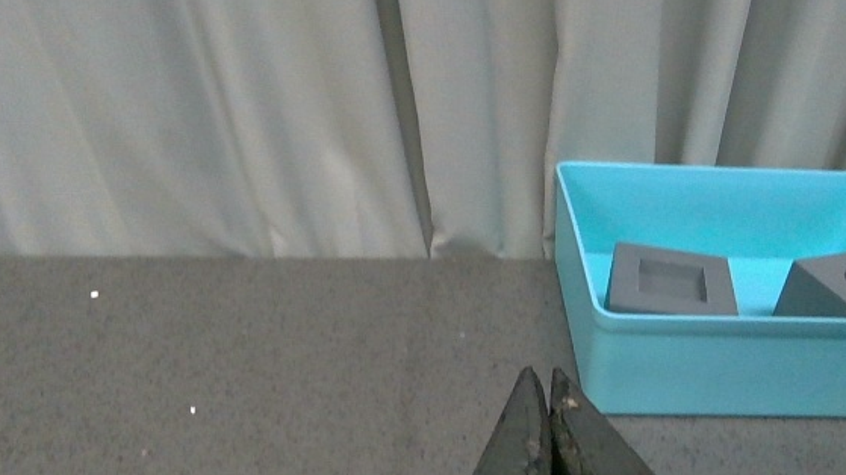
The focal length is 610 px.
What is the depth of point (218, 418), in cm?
44.2
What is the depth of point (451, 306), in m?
0.56
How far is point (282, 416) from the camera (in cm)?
44.5
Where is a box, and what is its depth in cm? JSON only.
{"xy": [845, 374], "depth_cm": 41.8}
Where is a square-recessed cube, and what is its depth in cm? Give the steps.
Pixel: (656, 280)
Endpoints: (610, 277), (731, 281)
Size in the image = √((731 - 610)² + (281 - 277)²) = 121 px
True size ≈ 9.2 cm
Distance = focal length × true size / size in the image = 610 × 9.2 / 121 = 46.4 cm
